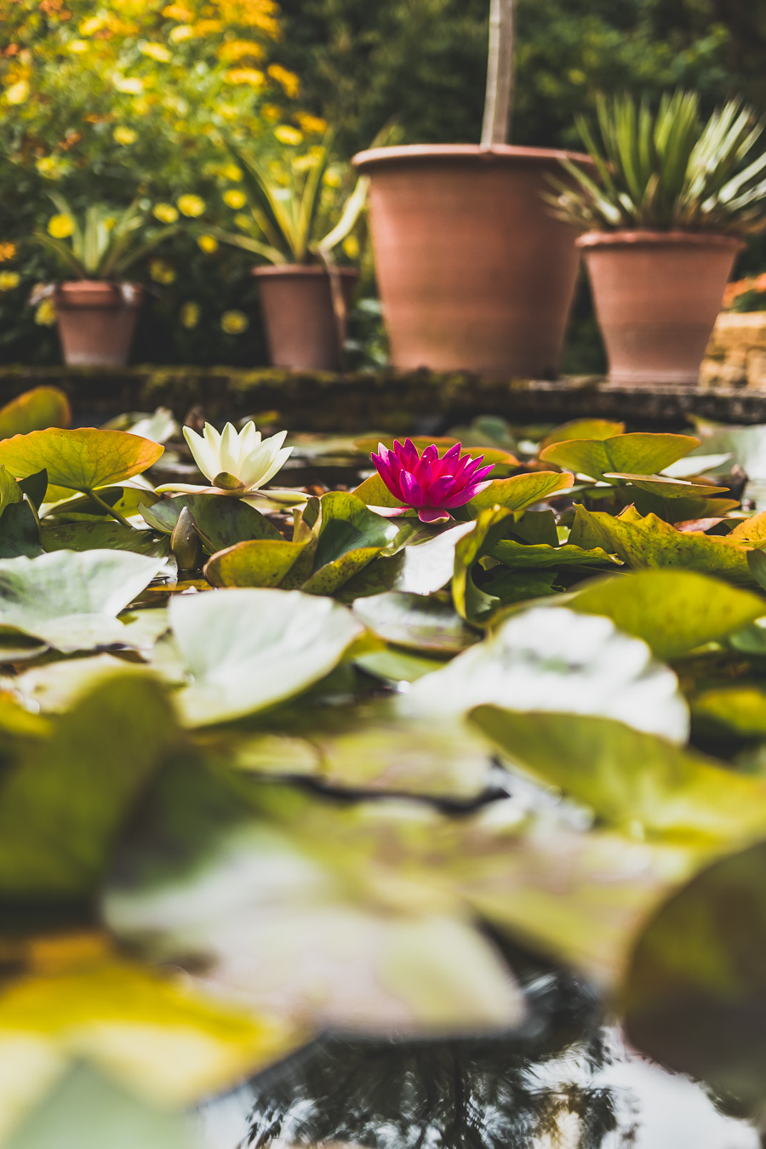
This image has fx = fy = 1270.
Operator: width check, the large terracotta pot @ (471, 256) vs 0.9 m: is it wider
Answer yes or no.
Robot: No.
Operator: If I set the pot rim @ (464, 155) beside the white water lily flower @ (237, 463), which one is bigger?
Robot: The bigger of the two, the pot rim @ (464, 155) or the white water lily flower @ (237, 463), is the pot rim.
Operator: Work out how far the large terracotta pot @ (471, 256) is from the camera's viewpoint. (Unit: metres)
Robot: The camera is separated from the large terracotta pot @ (471, 256) by 2.58 m.
Operator: For a two-finger grasp, how wide is the pot with plant @ (300, 256)? (Unit: metres)
Robot: The physical width of the pot with plant @ (300, 256) comes out to 0.30 m.
Operator: How long is the pot with plant @ (300, 256) in reality? (Unit: metres)
Robot: The estimated length of the pot with plant @ (300, 256) is 0.47 m.
Operator: Which is closest to the camera between the white water lily flower @ (237, 463) and the pot with plant @ (300, 256)?
Robot: Weighing the white water lily flower @ (237, 463) against the pot with plant @ (300, 256) for camera distance, the nearer is the white water lily flower.
